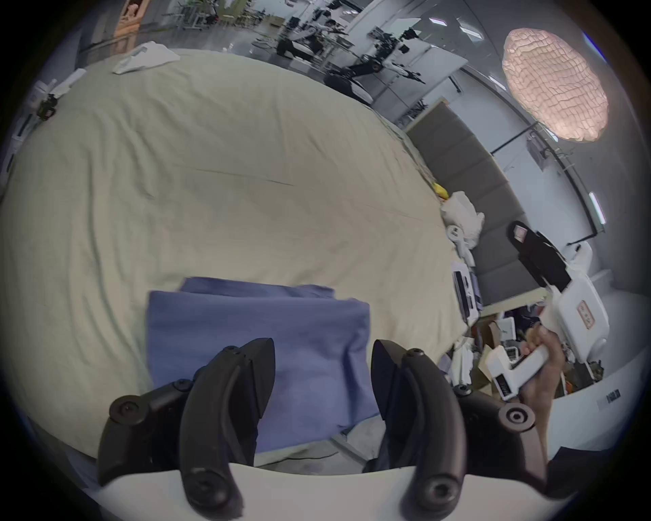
Query: I'd like the distance from the camera to the spot at pixel x=453, y=326.
Result: The scene depth at the spot at pixel x=453, y=326 is 42.0 centimeters.
Query: How far do you reckon the spot at pixel x=470, y=173 is from the spot at pixel x=481, y=260?
Result: A straight line from the spot at pixel x=470, y=173 to the spot at pixel x=481, y=260 would be 42.5 centimeters long.
Query: From where this photo was taken, how far away is the spot at pixel x=332, y=91?
Result: The spot at pixel x=332, y=91 sits 63.8 centimeters from the camera.
Query: Is the spot at pixel x=470, y=173 less than 36 centimeters away from where the picture was taken?
Result: No.
